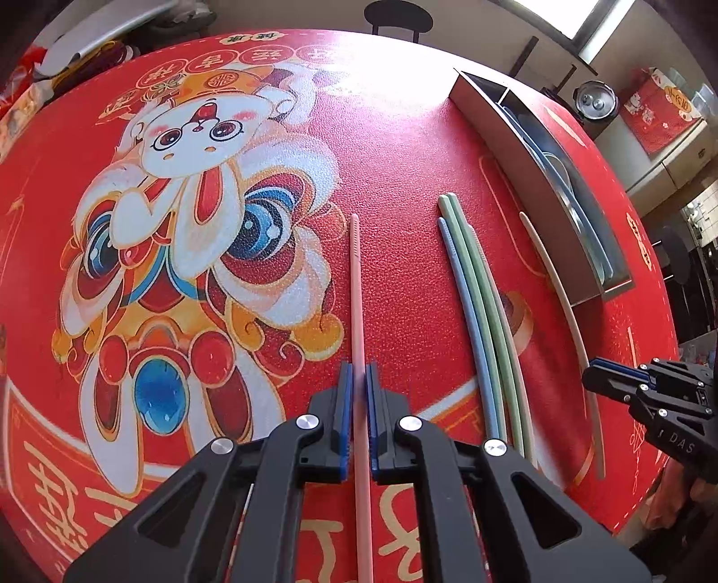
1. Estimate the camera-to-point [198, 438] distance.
0.11 m.
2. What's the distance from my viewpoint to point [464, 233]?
0.17 m.
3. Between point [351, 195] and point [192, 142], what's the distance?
0.14 m.
